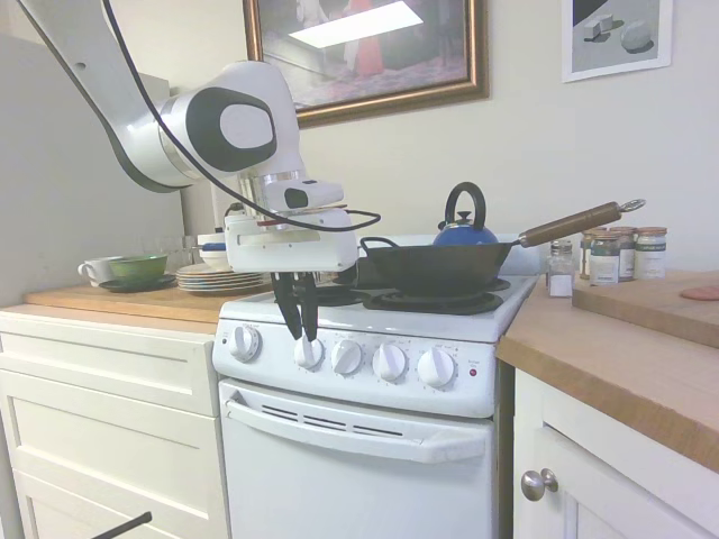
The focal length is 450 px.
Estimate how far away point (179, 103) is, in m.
0.447
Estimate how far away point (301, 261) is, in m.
0.559
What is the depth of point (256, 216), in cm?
54.4
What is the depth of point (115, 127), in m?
0.490
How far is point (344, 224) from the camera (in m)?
0.535
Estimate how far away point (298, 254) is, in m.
0.559
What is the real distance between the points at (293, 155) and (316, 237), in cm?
10.4
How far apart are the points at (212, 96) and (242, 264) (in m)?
0.241
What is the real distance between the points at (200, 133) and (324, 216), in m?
0.157
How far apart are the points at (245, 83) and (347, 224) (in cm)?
19.3
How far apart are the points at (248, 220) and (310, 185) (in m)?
0.107
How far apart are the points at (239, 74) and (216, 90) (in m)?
0.060
